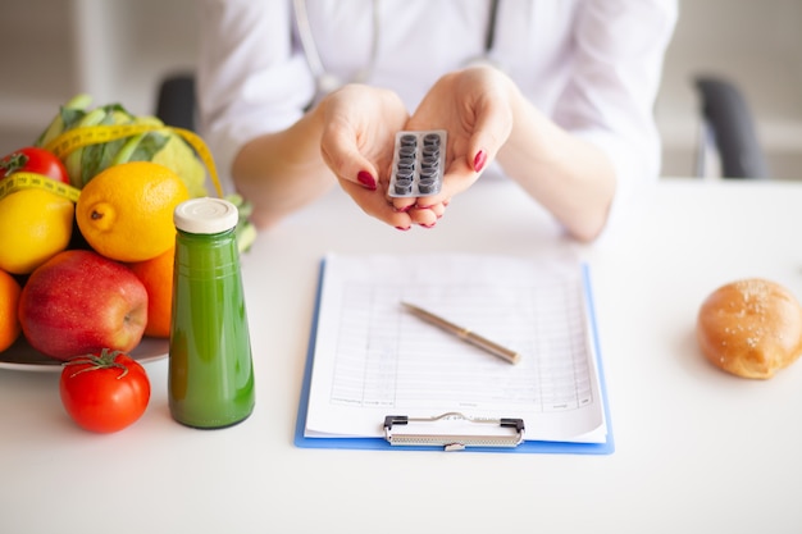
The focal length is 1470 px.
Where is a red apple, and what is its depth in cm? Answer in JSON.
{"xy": [82, 305], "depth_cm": 107.0}
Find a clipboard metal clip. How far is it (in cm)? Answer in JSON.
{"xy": [455, 439], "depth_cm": 105.9}
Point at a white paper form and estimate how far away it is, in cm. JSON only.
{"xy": [441, 361], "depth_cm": 114.7}
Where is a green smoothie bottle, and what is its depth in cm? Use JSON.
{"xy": [209, 319], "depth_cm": 103.5}
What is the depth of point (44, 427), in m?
1.079
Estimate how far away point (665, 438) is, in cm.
107.7
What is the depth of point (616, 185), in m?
1.358
